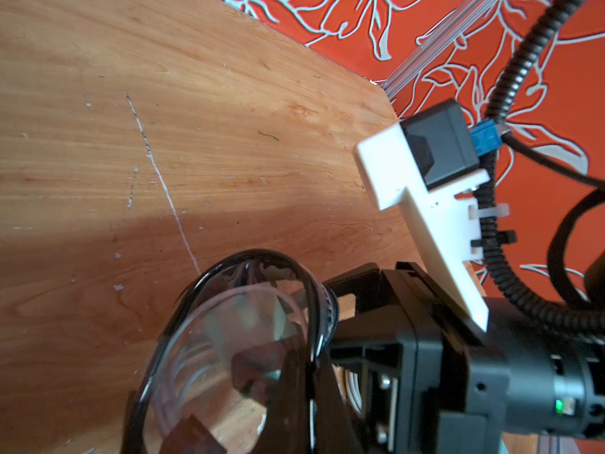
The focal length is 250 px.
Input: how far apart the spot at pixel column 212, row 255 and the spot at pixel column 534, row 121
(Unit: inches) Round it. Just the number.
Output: 26
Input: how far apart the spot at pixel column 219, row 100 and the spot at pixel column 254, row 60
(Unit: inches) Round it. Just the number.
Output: 4
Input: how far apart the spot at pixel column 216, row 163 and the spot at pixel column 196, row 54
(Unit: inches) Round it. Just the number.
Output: 5
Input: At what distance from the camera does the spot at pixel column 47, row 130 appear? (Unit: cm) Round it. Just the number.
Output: 16
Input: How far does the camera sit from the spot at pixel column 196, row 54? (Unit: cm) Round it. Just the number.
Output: 27
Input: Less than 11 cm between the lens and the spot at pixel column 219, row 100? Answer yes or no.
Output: no
